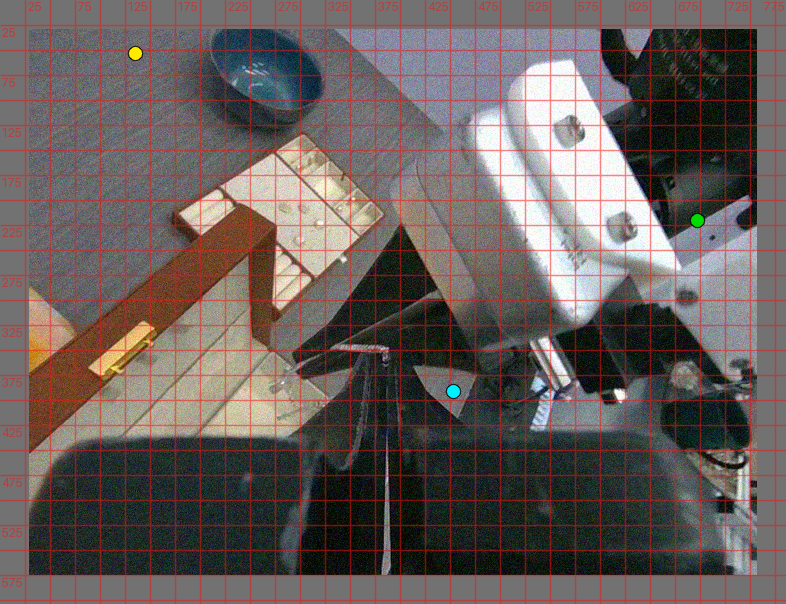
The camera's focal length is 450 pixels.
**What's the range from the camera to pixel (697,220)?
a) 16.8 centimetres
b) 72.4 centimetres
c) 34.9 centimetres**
a

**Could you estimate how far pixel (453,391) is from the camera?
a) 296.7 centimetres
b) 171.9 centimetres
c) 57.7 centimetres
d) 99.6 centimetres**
c

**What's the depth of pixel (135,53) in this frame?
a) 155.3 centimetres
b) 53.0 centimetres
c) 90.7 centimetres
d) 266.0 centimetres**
b

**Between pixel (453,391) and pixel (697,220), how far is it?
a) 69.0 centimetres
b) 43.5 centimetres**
b

